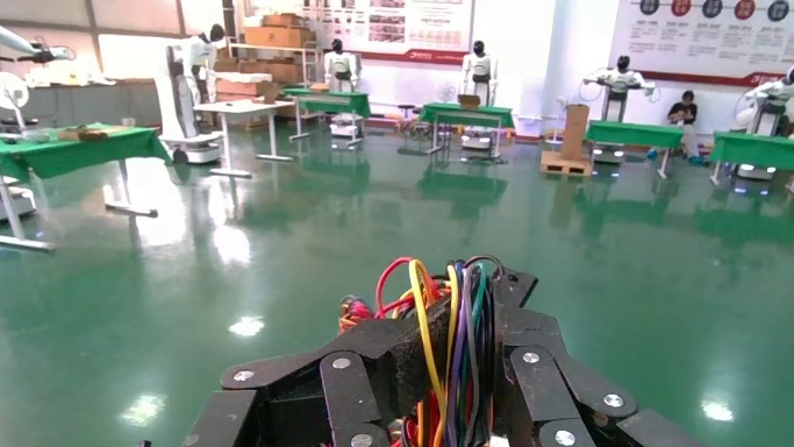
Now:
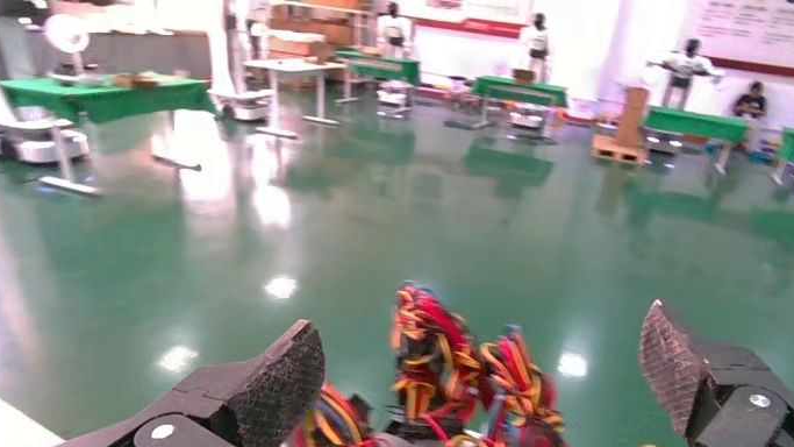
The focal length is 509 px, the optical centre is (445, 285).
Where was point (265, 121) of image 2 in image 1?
[218, 163]
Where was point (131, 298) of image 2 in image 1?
[94, 349]
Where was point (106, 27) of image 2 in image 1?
[47, 81]
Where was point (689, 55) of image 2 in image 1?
[622, 71]
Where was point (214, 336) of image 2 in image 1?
[183, 379]
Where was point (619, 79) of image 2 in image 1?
[560, 97]
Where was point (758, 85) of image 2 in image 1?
[689, 94]
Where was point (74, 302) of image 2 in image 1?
[34, 358]
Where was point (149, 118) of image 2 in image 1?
[99, 168]
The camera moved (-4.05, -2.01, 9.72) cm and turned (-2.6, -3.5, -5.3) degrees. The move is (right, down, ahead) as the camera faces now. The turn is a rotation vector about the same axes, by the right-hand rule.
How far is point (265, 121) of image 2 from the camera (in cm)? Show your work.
Match in image 1: (218, 163)
Lens distortion: small
Corrected for the turn = (218, 163) rotated by (2.6, 3.5, 5.3) degrees = (265, 123)
Parallax in y = 123 - 121 = 2 px, too small to triangulate
Estimated depth ≈ 621.2 cm
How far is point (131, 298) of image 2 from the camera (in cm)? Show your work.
Match in image 1: (94, 349)
Lens distortion: small
Corrected for the turn = (94, 349) rotated by (2.6, 3.5, 5.3) degrees = (136, 294)
Parallax in x = 136 - 131 = 5 px, too small to triangulate
Estimated depth ≈ 244.0 cm
